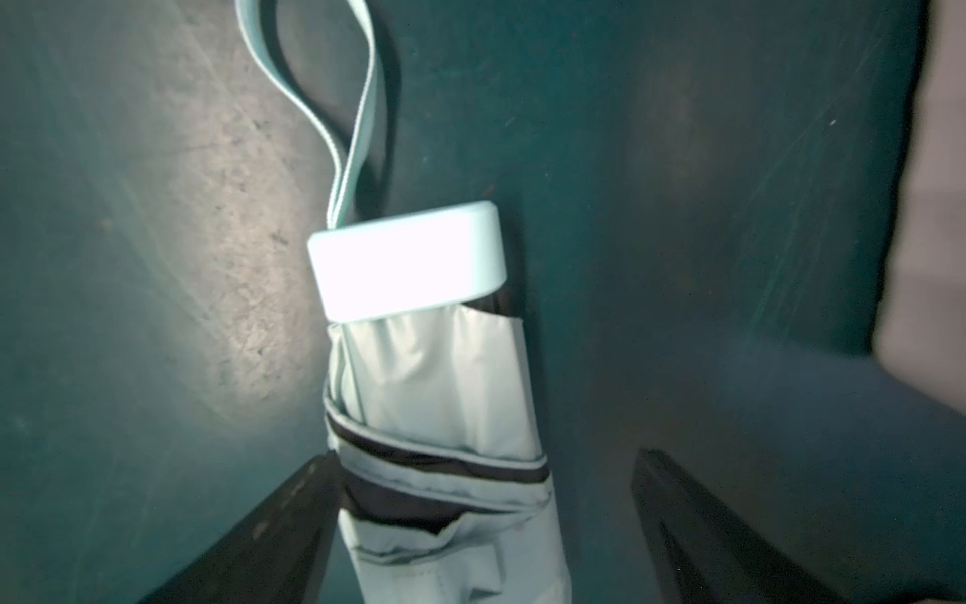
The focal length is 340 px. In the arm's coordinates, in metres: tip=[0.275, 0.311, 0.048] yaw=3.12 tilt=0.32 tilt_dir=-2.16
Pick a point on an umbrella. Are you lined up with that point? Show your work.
Umbrella: pixel (448, 517)
Spot straight below the gripper: (480, 464)
Gap right in the image ≈ -0.010 m
Gap up in the image ≈ -0.015 m
Image right, in the arm's axes = (cos(yaw), sin(yaw)) = (cos(3.12), sin(3.12)) = (-1.000, 0.022)
Image up, in the arm's axes = (-sin(yaw), cos(yaw)) = (-0.022, -1.000)
Move = gap right × image right + gap up × image up = -0.010 × (-1.000, 0.022) + (-0.015) × (-0.022, -1.000) = (0.010, 0.015) m
Target = tip + move = (0.275, 0.311) + (0.010, 0.015) = (0.285, 0.326) m
Distance to move = √(0.010² + 0.015²) = 0.018 m
Lined up (within 0.02 m)? 0.018 < 0.02, so yes
